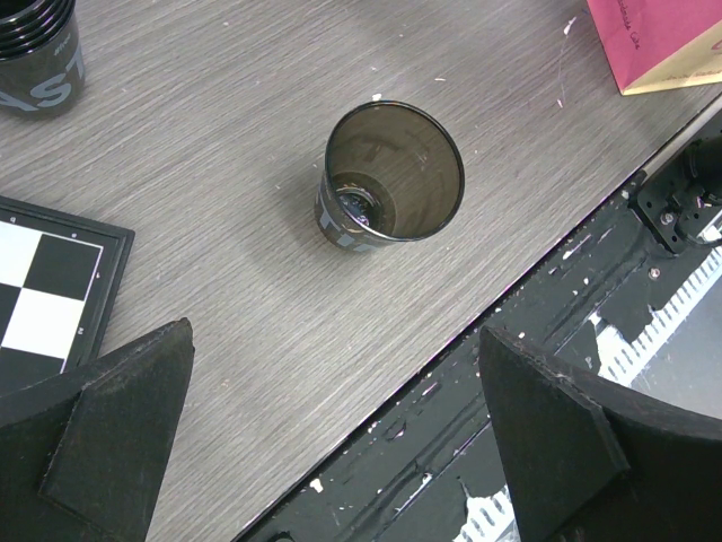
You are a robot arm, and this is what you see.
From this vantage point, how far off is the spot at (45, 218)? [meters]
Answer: about 0.291 m
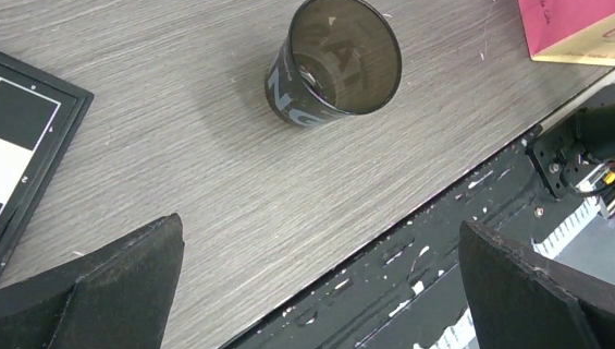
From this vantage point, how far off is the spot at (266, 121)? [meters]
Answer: about 0.390 m
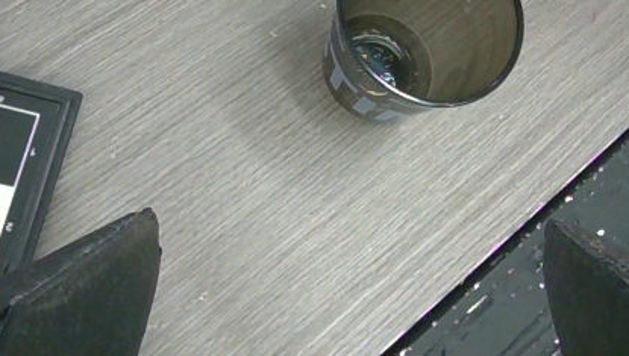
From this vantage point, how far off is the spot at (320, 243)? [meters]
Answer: about 0.354 m
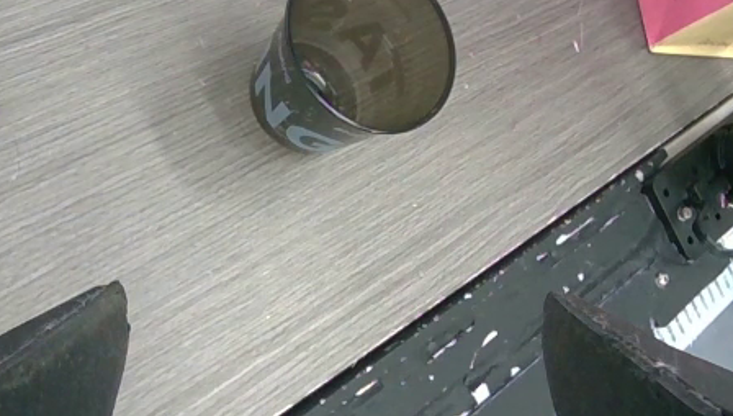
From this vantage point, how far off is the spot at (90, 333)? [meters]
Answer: about 0.126 m
